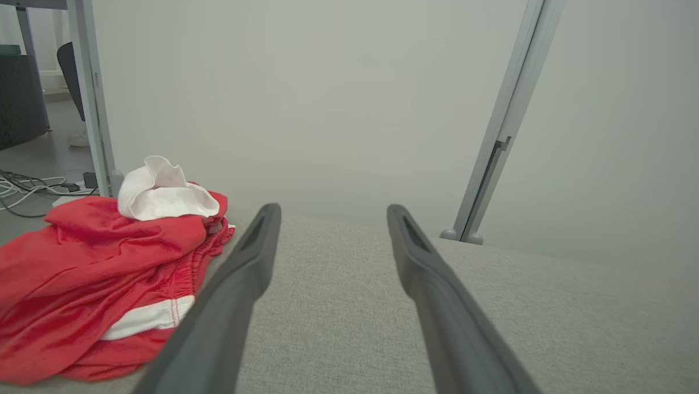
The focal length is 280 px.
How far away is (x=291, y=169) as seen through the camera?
74.1 centimetres

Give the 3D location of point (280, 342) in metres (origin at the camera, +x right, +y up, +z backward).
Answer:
(-0.060, -0.128, -0.245)

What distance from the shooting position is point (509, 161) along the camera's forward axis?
681 mm

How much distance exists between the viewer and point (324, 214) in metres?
0.78

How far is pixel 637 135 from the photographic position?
62.4 centimetres

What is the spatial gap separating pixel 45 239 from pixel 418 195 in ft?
2.21

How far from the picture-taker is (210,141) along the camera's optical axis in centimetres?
73.1

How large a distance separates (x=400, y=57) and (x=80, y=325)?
65.6 centimetres

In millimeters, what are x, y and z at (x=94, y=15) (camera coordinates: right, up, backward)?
(-613, 439, -629)

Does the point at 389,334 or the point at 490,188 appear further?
the point at 490,188

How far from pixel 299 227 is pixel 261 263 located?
362mm

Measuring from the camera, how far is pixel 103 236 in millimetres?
239

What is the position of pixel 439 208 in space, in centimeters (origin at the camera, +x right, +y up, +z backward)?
(23.5, -3.1, -74.5)

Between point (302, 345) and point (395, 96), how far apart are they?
557 mm

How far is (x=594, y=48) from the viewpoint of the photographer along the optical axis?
0.57 m

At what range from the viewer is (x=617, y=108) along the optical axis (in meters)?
0.61

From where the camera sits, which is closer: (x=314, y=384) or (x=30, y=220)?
(x=314, y=384)

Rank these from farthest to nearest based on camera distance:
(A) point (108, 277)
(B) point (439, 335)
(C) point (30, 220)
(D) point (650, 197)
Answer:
(C) point (30, 220)
(D) point (650, 197)
(A) point (108, 277)
(B) point (439, 335)

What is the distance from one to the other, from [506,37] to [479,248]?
17.64 inches

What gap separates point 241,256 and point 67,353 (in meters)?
0.23

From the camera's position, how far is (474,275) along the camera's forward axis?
374 millimetres

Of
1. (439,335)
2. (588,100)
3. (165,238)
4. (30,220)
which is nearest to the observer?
(439,335)

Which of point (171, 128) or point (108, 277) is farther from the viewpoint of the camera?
point (171, 128)
